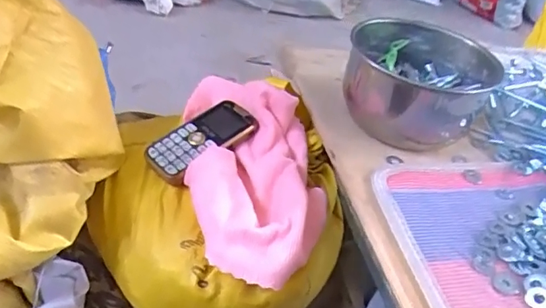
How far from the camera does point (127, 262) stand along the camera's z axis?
507mm

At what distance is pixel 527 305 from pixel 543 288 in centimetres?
2.0

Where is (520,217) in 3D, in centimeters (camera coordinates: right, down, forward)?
(24.1, 6.2, 47.2)

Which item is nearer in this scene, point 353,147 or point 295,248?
point 295,248

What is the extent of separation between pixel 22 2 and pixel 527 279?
49.1 centimetres

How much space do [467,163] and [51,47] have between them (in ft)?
1.457

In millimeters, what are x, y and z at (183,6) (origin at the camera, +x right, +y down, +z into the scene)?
(-326, -537, 1766)

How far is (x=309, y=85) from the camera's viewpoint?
679 mm

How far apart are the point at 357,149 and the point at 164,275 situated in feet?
0.796

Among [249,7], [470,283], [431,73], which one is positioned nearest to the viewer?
[470,283]

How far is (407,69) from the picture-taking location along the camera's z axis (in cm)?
62.5

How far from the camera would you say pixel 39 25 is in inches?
17.14

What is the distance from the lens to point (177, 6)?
176.2 cm

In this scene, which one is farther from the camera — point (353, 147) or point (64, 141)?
point (353, 147)

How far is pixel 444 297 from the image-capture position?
0.382 meters

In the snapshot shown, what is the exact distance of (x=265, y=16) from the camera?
2.067m

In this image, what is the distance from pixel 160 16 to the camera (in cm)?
165.7

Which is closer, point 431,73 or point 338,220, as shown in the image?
point 338,220

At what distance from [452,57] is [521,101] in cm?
12.9

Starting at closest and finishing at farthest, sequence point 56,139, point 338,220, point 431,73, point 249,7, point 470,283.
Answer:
point 470,283
point 56,139
point 338,220
point 431,73
point 249,7

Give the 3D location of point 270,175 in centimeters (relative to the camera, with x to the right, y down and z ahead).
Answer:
(-0.3, 2.4, 54.2)

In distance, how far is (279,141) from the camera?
0.561m

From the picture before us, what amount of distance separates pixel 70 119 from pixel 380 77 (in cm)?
32.3
